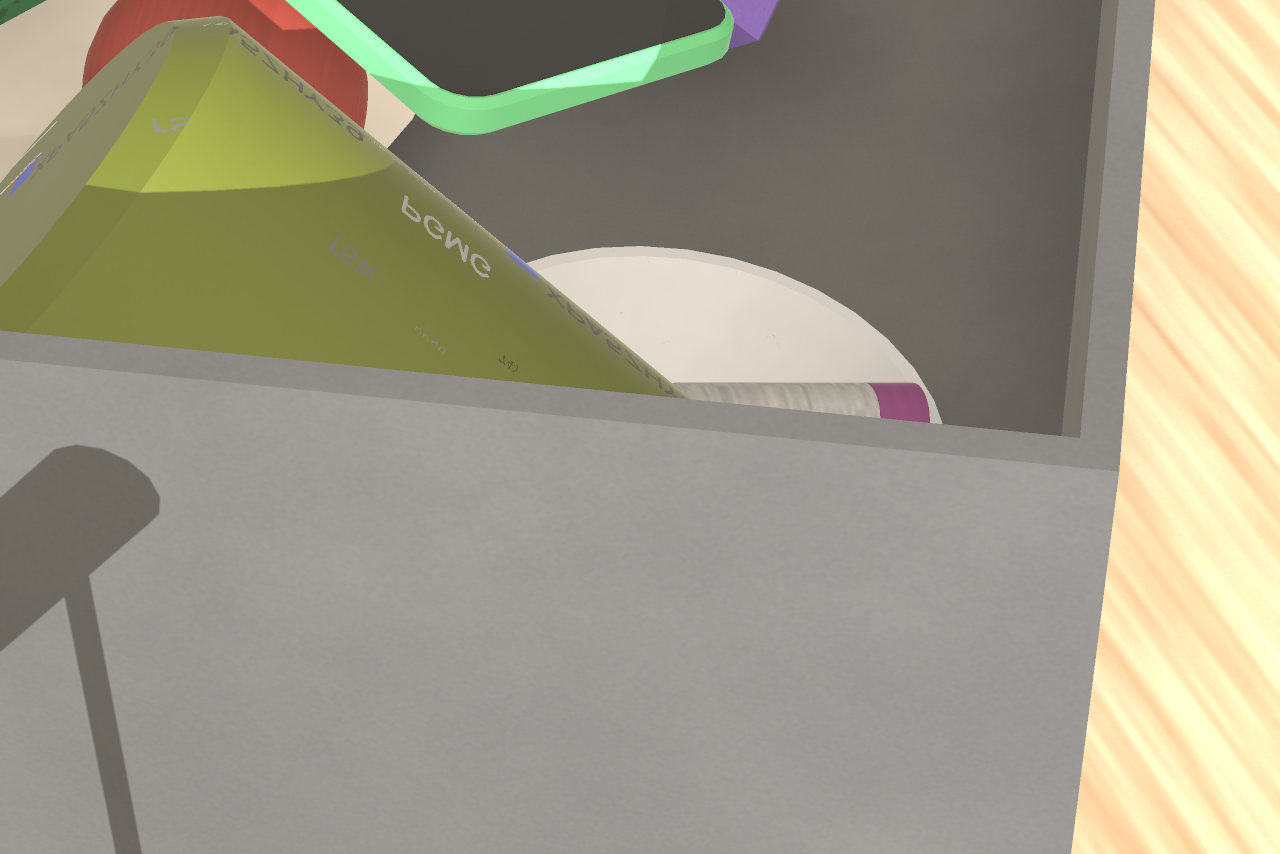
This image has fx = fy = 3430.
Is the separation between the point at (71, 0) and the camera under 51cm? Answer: nope
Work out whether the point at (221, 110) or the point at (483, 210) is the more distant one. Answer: point at (483, 210)
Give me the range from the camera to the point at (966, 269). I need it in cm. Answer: 72.5
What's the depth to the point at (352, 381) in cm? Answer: 39.6
